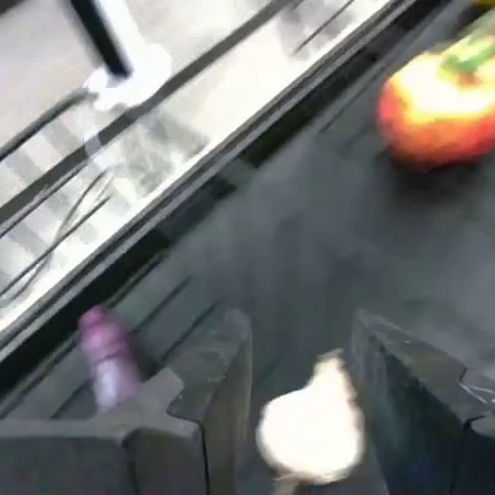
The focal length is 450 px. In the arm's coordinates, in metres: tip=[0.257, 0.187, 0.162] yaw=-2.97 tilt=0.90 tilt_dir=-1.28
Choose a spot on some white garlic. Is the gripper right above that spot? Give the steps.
White garlic: at (310, 429)
Spot straight below the gripper: (323, 422)
Error right in the image ≈ -0.007 m
Error up in the image ≈ -0.003 m
Image right, in the arm's axes = (cos(yaw), sin(yaw)) = (cos(-2.97), sin(-2.97)) = (-0.985, -0.171)
Image up, in the arm's axes = (-sin(yaw), cos(yaw)) = (0.171, -0.985)
Move = error right * image right + error up * image up = -0.007 * (-0.985, -0.171) + (-0.003) * (0.171, -0.985) = (0.006, 0.004) m
Goal = tip + move = (0.257, 0.187) + (0.006, 0.004) = (0.263, 0.191) m
Length of the move = sqrt(0.006^2 + 0.004^2) = 0.007 m
Lined up (within 0.02 m)? 0.007 < 0.02, so yes
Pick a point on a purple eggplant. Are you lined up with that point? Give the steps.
Purple eggplant: at (107, 355)
Spot straight below the gripper: (323, 422)
Error right in the image ≈ -0.118 m
Error up in the image ≈ 0.040 m
Image right, in the arm's axes = (cos(yaw), sin(yaw)) = (cos(-2.97), sin(-2.97)) = (-0.985, -0.171)
Image up, in the arm's axes = (-sin(yaw), cos(yaw)) = (0.171, -0.985)
Move = error right * image right + error up * image up = -0.118 * (-0.985, -0.171) + 0.040 * (0.171, -0.985) = (0.123, -0.019) m
Goal = tip + move = (0.257, 0.187) + (0.123, -0.019) = (0.380, 0.168) m
Length of the move = sqrt(0.123^2 + (-0.019)^2) = 0.124 m
Lined up (within 0.02 m)? 0.124 >= 0.02, so no
